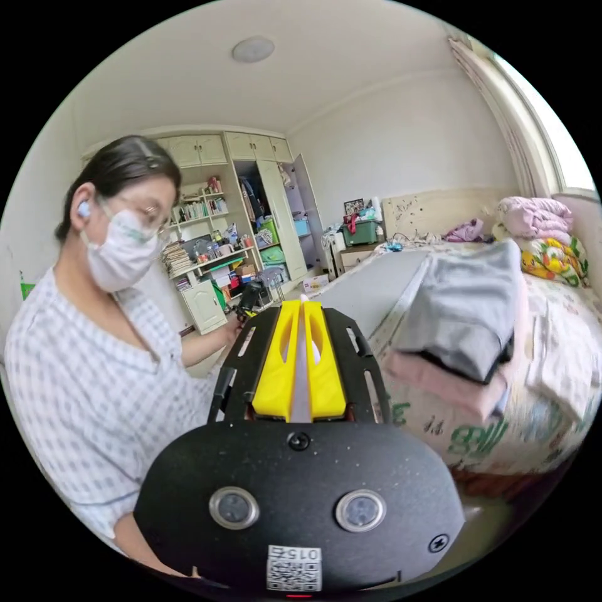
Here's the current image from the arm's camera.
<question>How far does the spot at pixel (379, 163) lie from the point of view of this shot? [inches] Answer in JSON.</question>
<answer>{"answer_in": 105.7}</answer>
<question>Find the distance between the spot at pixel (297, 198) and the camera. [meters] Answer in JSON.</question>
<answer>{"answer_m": 4.341}</answer>
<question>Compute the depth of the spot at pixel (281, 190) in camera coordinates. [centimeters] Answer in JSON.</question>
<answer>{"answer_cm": 378.6}</answer>
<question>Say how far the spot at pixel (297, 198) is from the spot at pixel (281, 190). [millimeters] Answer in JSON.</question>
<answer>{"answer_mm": 691}</answer>
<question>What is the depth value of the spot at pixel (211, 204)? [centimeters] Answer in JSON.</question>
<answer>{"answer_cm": 335.5}</answer>
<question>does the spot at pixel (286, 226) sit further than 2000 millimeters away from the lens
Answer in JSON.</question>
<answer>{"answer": true}</answer>
